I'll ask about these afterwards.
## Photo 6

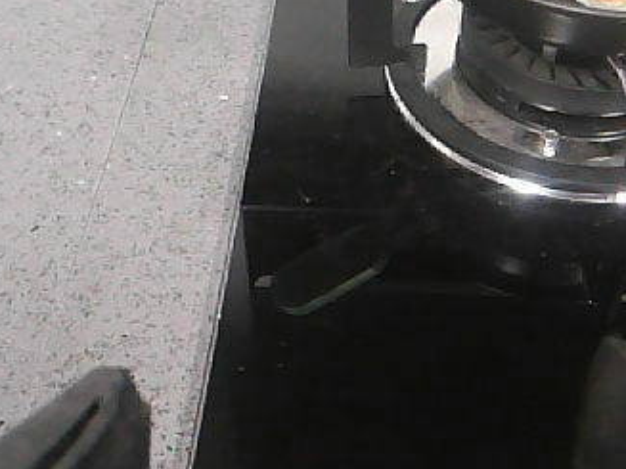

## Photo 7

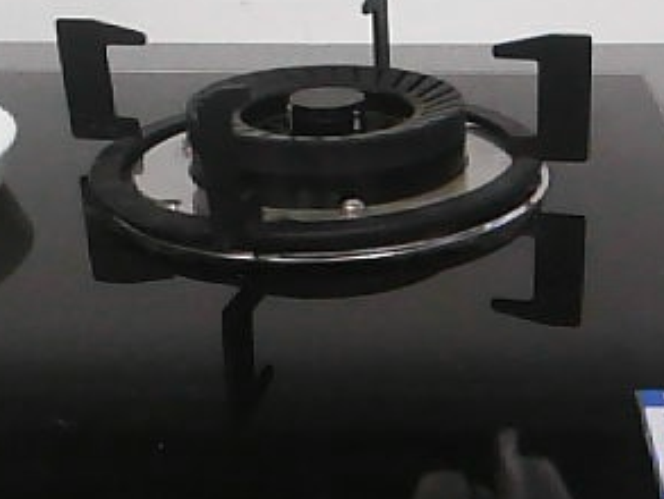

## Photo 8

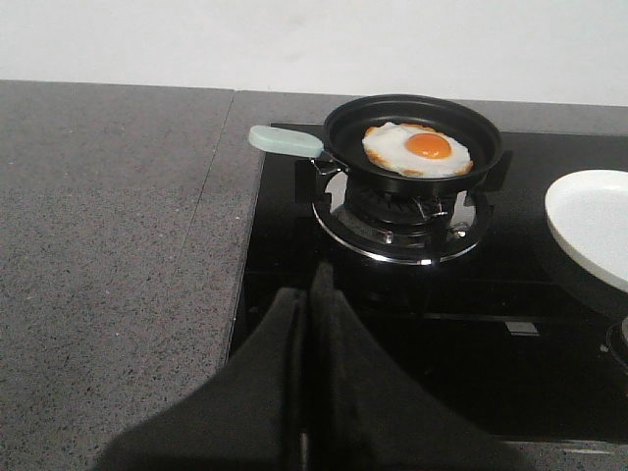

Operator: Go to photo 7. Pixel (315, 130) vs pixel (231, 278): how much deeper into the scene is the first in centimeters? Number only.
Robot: 6.2
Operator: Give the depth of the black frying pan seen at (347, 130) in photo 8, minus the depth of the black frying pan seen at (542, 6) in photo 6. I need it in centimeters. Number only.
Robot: 15.1
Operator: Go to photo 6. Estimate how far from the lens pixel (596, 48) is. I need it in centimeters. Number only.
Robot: 34.4
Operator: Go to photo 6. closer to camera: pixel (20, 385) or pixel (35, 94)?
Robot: pixel (20, 385)
